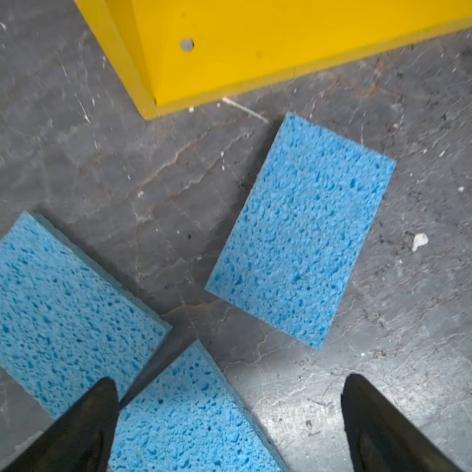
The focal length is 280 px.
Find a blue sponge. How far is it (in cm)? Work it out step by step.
Pixel: (280, 273)
Endpoints: (261, 320), (344, 138)
Size in pixels = sqrt((344 - 261)^2 + (320 - 138)^2) = 200 px
Real size: about 12.0 cm
Distance = focal length * real size / size in pixels = 280 * 12.0 / 200 = 16.8 cm
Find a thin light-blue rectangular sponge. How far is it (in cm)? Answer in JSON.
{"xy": [42, 308], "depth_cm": 17.8}
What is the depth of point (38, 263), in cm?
18.2
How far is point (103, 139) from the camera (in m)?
0.204
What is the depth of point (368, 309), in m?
0.182
